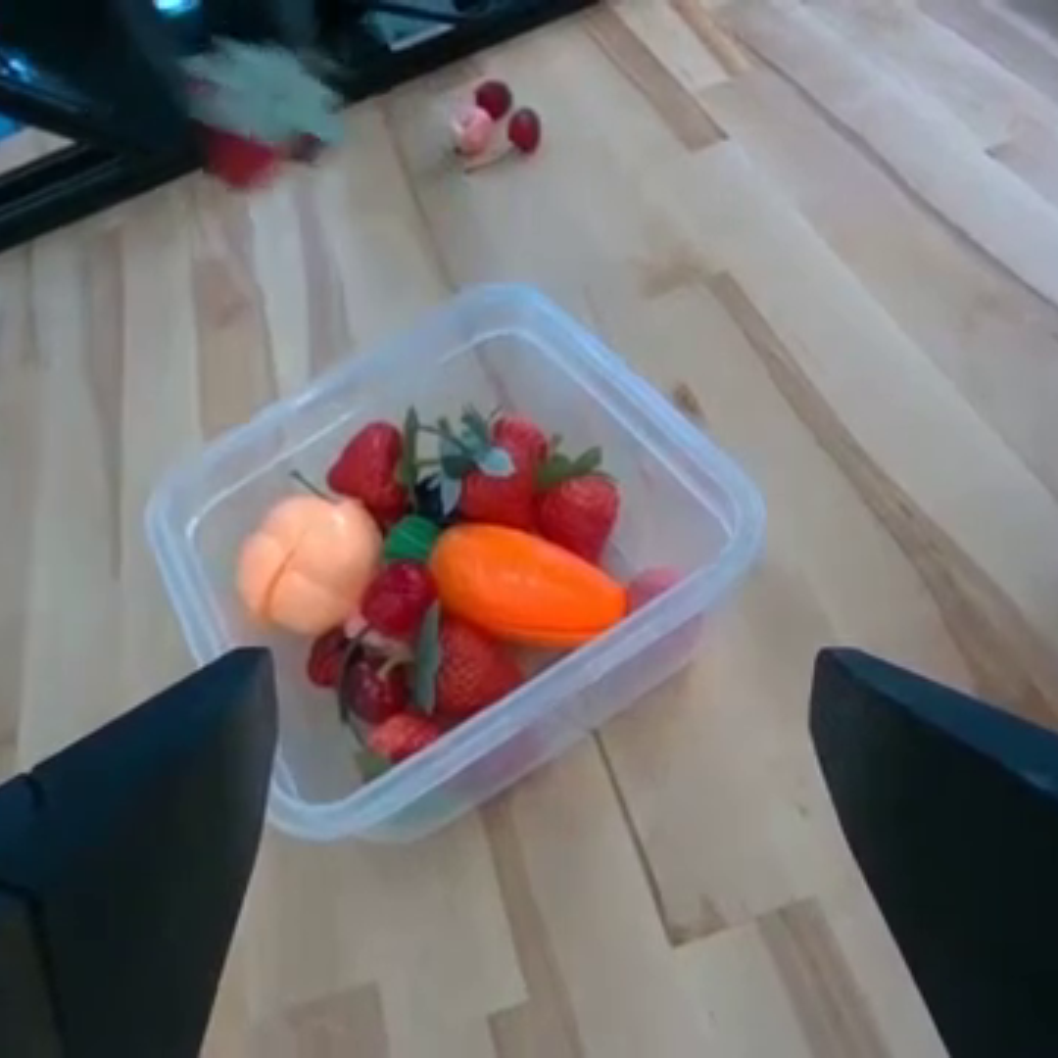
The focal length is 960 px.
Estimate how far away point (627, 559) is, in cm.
34.9
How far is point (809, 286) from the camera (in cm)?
41.7
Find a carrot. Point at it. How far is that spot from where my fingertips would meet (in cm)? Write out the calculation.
Where the fingertips would meet: pixel (575, 691), depth: about 10.9 cm
Carrot: pixel (521, 586), depth: about 31.8 cm
Forward = object depth - fingertip depth = 31.8 - 10.9 = 20.9 cm
Right of the fingertips: about 0.2 cm
Down from the fingertips: about 0.1 cm
Straight-line distance = sqrt(forward^2 + right^2 + down^2) = sqrt(20.9^2 + 0.2^2 + 0.1^2) = 20.9 cm
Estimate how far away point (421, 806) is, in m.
0.269
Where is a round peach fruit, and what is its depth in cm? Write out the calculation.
Pixel: (312, 548)
Opposite edges: (239, 565), (377, 565)
Size in pixels = 377 - 239 = 138 px
True size: about 5.1 cm
Depth = focal length * true size / size in pixels = 960 * 5.1 / 138 = 35.5 cm
